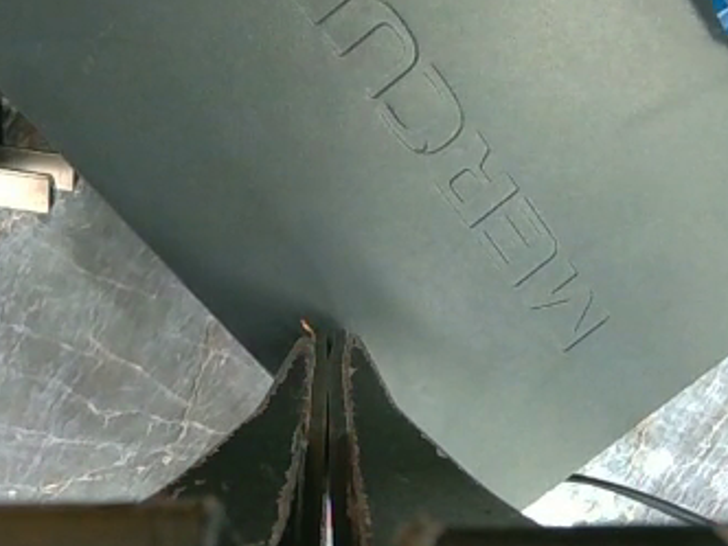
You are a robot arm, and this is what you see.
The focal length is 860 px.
How far does the surface at x=400, y=371 sit from the surface at x=281, y=143 (meters)?
Answer: 0.048
distance camera the surface at x=560, y=110
In meters, please.
Answer: 0.147
Quick one: how much further out is the surface at x=73, y=198 than the surface at x=347, y=71 (meters)?
Answer: 0.022
How far do you reckon the surface at x=36, y=207 is from the surface at x=347, y=71 (meters)?
Answer: 0.055
Which one is more in the foreground, the surface at x=400, y=371 or the surface at x=36, y=207?
Answer: surface at x=36, y=207
What's the distance to the surface at x=430, y=165 from the camera position (meters)?
Answer: 0.146
